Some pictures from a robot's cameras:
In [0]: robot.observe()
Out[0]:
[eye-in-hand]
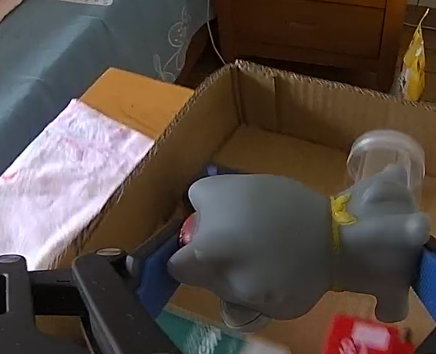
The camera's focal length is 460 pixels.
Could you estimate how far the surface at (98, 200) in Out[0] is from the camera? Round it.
14 in.
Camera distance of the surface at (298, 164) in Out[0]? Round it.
14 in.
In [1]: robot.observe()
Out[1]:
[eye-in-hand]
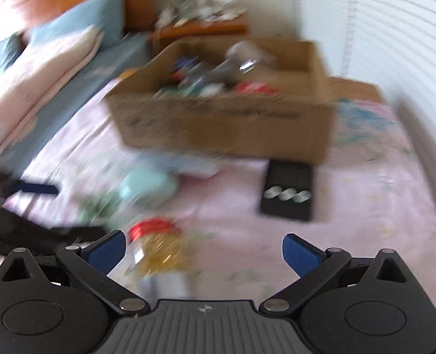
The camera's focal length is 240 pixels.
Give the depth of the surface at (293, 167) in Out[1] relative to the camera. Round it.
10 in.
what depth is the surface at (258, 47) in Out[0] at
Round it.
47 in.
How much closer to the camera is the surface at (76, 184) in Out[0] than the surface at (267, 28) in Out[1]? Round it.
36 in.
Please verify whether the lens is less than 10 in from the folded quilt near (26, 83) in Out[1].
No.
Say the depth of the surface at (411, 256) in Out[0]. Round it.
4 in.
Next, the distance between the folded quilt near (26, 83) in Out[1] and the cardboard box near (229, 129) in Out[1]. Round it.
32 in.
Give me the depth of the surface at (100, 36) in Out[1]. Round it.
37 in.
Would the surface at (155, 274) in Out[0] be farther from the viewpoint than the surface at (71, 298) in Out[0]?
Yes.
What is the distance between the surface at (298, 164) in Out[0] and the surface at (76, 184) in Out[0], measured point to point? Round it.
7 in.
